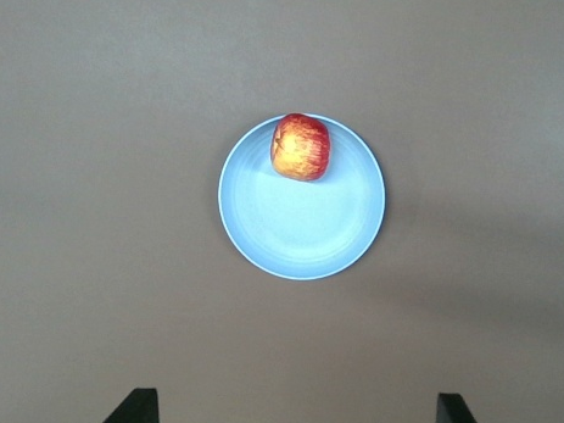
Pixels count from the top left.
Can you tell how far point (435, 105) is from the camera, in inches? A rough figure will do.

22 in.

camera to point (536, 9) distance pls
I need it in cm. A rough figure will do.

53 cm.

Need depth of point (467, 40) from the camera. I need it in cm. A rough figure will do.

55 cm.

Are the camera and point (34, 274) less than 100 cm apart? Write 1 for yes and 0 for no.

1

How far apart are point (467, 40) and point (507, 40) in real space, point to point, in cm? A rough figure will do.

5 cm.

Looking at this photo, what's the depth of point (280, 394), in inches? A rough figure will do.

25 in.

